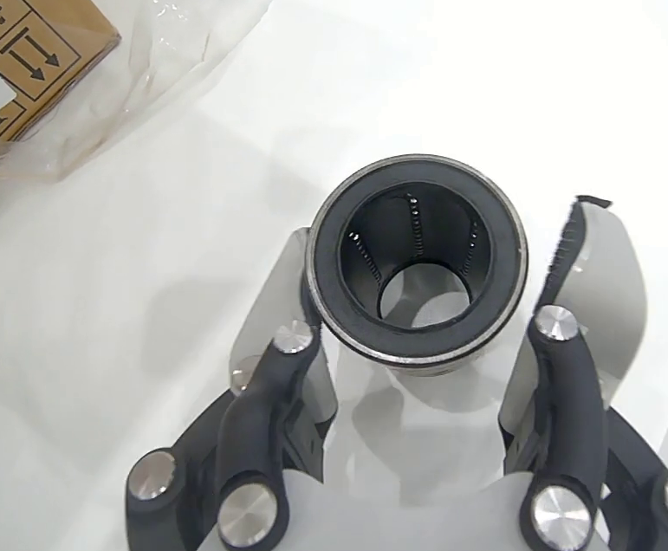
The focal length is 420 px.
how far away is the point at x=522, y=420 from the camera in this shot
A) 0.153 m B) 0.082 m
B)
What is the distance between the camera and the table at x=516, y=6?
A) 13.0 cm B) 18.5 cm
B)
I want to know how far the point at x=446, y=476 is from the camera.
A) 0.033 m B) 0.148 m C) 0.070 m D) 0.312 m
B)
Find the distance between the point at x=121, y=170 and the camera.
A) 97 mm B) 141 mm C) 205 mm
C)
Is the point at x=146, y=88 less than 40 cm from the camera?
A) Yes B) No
A)
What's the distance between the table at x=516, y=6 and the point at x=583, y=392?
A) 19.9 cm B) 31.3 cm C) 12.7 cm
A)
